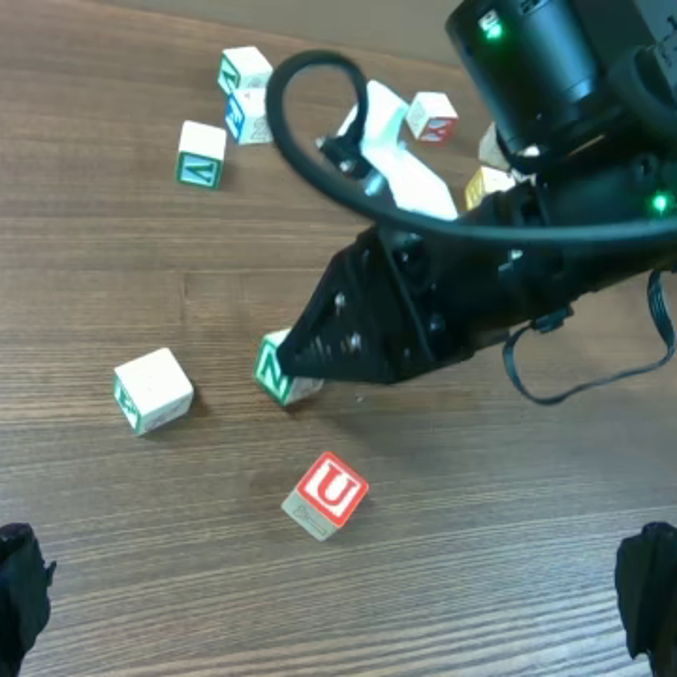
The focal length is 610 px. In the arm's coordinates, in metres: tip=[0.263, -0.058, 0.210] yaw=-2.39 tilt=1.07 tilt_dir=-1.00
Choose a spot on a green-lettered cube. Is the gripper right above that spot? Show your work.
Green-lettered cube: pixel (288, 388)
Where the gripper would land: (185, 675)
Error right in the picture ≈ 0.035 m
Error up in the picture ≈ 0.143 m
Picture right, in the arm's axes = (cos(yaw), sin(yaw)) = (cos(-2.39), sin(-2.39)) = (-0.731, -0.683)
Picture up, in the arm's axes = (-sin(yaw), cos(yaw)) = (0.683, -0.731)
Move = error right · picture right + error up · picture up = 0.035 · (-0.731, -0.683) + 0.143 · (0.683, -0.731) = (0.072, -0.128) m
New position = tip + move = (0.263, -0.058) + (0.072, -0.128) = (0.335, -0.186) m
Length of the move = √(0.072² + (-0.128)²) = 0.147 m
Lined up (within 0.02 m)? 0.147 ≥ 0.02, so no
